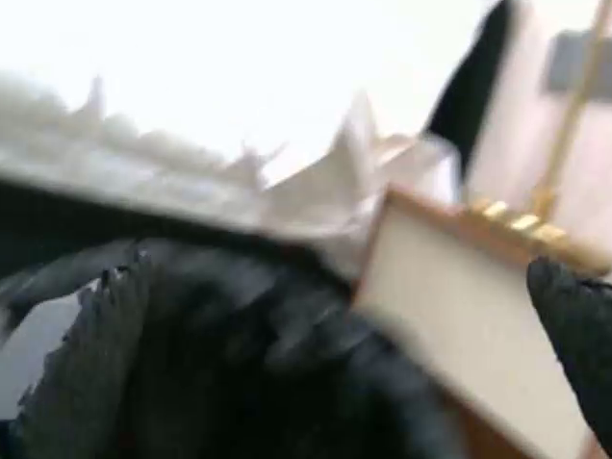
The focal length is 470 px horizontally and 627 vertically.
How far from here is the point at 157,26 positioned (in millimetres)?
561

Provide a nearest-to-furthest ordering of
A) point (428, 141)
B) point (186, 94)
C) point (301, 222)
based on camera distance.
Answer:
point (186, 94), point (301, 222), point (428, 141)

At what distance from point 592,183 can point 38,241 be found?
93.5 cm

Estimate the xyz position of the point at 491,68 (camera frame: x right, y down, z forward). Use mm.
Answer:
(414, -268, 1064)

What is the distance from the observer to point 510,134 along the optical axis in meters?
1.031

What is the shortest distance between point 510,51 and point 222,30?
721 millimetres

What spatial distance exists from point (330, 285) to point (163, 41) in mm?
408

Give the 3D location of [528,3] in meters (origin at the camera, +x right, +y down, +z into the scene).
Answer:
(0.484, -0.367, 1.040)

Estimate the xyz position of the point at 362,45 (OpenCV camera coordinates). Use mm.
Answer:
(115, -278, 972)

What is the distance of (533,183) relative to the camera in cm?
97.6

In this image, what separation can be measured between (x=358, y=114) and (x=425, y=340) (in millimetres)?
258

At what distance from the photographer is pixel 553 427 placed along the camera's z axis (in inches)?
20.69

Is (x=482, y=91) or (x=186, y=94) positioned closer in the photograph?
(x=186, y=94)

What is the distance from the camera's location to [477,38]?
3.432ft

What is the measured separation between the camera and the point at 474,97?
1066 mm

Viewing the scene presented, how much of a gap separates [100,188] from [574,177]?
33.68 inches

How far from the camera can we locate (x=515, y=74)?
41.09 inches

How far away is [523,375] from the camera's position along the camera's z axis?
55.7 cm

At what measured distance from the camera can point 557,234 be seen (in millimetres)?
619

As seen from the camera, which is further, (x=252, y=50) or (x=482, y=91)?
(x=482, y=91)

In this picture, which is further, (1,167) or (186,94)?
(186,94)

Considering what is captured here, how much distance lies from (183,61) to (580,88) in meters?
0.570

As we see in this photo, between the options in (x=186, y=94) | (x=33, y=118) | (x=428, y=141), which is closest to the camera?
(x=33, y=118)
